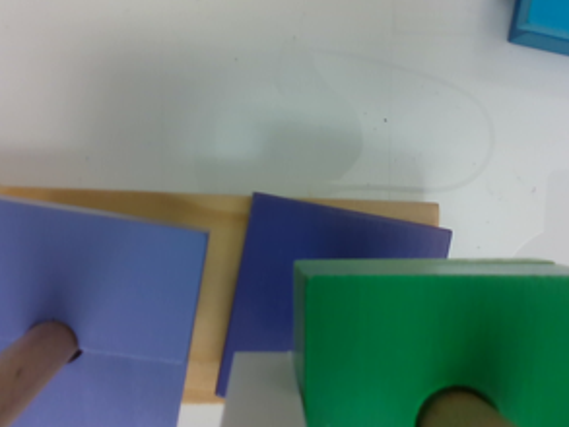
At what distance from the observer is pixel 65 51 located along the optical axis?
0.255m

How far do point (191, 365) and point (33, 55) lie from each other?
0.480 feet

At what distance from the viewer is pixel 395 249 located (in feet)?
0.768

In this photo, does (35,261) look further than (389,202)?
No

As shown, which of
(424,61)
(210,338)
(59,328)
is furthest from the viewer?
(424,61)

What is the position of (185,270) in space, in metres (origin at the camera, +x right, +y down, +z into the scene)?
(-0.029, 0.017, 0.173)

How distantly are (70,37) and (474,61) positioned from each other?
177mm

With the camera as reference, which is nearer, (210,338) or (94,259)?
(94,259)

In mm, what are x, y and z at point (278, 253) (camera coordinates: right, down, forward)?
(-2, 16, 232)

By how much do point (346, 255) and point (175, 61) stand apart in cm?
11.2

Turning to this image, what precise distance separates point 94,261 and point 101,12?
0.437 ft

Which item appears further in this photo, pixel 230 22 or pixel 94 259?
pixel 230 22

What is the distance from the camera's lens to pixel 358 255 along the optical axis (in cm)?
23.3

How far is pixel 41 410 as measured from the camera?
17.8 cm

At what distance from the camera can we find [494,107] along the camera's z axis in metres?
0.271

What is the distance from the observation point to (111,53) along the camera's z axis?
0.843ft

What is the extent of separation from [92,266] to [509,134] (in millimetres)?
194

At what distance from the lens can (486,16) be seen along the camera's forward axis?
270 mm

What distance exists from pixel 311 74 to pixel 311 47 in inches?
0.47

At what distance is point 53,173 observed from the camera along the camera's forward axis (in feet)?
0.840

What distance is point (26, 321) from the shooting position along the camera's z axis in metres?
0.168

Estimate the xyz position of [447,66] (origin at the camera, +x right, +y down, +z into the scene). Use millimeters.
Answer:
(73, -66, 269)

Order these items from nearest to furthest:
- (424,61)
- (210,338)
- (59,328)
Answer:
(59,328)
(210,338)
(424,61)
